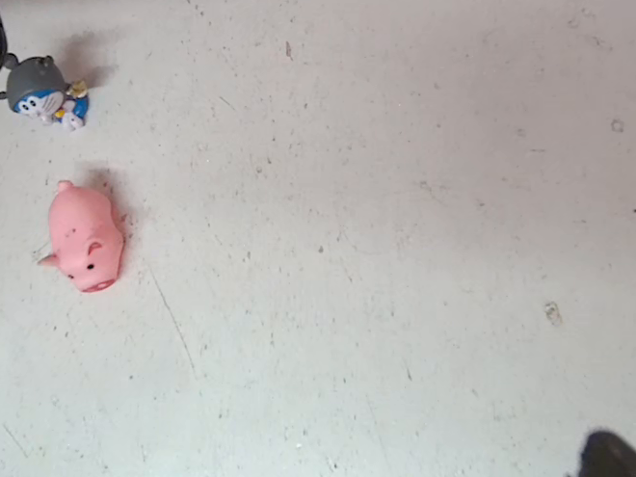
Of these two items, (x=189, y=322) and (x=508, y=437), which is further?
(x=189, y=322)

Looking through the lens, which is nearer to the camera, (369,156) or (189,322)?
(369,156)

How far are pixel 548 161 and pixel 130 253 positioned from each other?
0.197 metres

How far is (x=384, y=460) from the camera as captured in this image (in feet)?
0.915

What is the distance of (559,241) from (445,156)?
0.053 meters

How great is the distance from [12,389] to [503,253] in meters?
0.248

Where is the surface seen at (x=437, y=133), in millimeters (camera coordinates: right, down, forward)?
(50, -44, 280)

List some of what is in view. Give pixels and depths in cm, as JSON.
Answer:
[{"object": "loose pig", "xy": [82, 234], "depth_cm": 30.4}]

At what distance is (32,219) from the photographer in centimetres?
34.4

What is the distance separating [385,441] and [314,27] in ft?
0.560

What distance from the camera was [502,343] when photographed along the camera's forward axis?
26.8cm

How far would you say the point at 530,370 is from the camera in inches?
10.41

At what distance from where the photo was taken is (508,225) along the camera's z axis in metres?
0.270

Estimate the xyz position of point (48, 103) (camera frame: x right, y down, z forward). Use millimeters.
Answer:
(-137, -64, 312)

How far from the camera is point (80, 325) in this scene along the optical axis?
0.329 metres

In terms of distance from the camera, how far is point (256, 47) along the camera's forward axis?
310 millimetres

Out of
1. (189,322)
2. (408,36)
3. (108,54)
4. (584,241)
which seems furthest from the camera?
(108,54)

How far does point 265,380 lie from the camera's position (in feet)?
0.974
